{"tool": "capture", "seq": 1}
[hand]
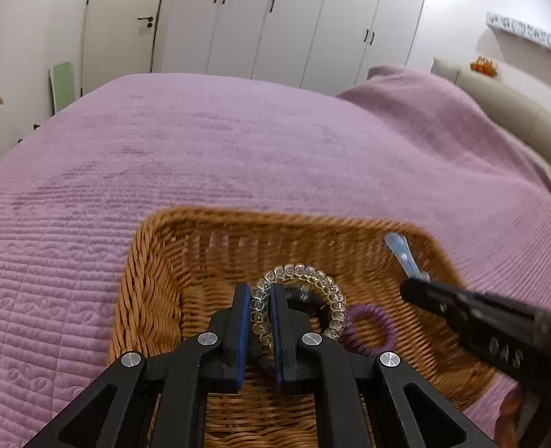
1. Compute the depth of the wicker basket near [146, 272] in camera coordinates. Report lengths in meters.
0.137 metres.
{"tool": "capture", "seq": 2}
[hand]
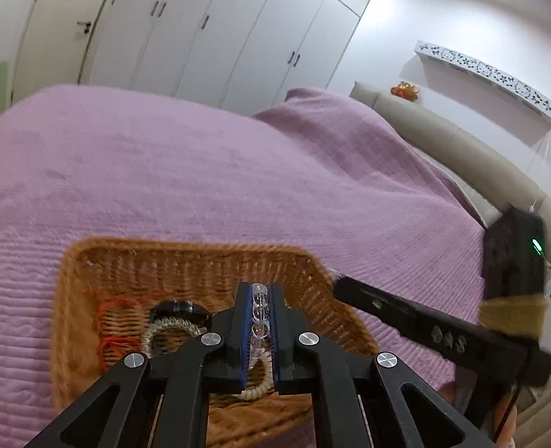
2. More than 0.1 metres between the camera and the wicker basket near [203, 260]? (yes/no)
Yes.
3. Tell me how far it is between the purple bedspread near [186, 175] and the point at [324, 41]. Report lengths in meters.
2.228 metres.
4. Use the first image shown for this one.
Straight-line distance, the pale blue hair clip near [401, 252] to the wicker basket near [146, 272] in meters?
0.180 metres.
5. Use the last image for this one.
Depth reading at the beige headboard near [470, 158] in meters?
1.055 metres.
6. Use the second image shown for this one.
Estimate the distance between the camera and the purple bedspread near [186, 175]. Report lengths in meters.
0.500 metres.
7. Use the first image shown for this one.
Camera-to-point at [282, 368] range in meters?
0.068 metres.
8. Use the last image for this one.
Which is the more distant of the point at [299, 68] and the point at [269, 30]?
The point at [299, 68].
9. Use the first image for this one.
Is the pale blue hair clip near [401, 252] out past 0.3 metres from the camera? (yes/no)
No.
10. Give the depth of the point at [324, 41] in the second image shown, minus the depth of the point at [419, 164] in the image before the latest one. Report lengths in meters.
1.159 metres.
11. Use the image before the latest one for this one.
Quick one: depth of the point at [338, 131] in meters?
0.705 metres.
